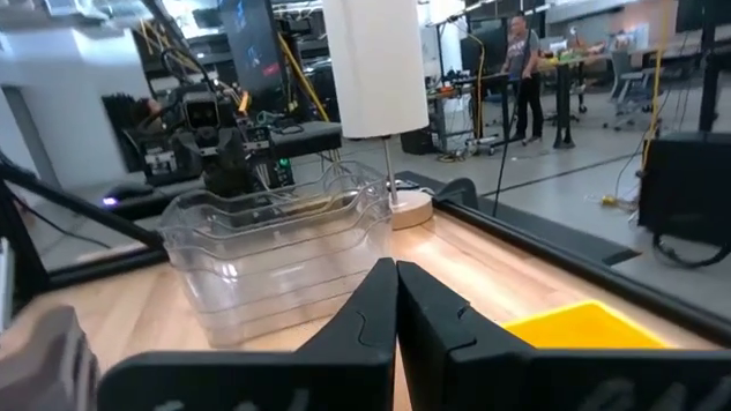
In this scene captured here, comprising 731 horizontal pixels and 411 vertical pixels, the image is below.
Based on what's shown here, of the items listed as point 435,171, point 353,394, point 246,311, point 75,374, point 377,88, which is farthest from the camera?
point 435,171

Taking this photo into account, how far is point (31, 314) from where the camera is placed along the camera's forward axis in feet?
1.834

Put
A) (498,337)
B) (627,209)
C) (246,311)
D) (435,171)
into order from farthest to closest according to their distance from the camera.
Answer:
(435,171) > (627,209) > (246,311) > (498,337)

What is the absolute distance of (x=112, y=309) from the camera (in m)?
0.539

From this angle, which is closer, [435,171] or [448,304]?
[448,304]

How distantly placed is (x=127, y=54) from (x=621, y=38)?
5346 millimetres

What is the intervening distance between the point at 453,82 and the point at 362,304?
4.123 metres

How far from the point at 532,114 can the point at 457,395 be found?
14.300 feet

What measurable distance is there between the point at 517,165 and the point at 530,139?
77.0 cm

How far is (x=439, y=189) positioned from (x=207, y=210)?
438 millimetres

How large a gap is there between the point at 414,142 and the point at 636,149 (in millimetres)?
2178

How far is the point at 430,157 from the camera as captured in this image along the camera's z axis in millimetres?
4258

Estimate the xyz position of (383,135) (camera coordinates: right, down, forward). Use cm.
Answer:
(3.1, -11.6, 62.3)

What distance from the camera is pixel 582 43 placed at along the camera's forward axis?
4.011m

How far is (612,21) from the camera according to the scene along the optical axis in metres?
3.739

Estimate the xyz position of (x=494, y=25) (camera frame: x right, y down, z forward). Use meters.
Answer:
(1.325, -1.838, 3.829)

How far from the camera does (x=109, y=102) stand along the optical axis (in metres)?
4.300

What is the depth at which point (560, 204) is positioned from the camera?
8.248 ft

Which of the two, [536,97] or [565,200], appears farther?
[536,97]

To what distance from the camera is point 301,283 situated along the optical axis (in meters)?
0.421

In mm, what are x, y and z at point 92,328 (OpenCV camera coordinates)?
(-368, 166, 498)

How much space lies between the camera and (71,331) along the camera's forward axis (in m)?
0.253

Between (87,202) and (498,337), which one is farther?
(87,202)
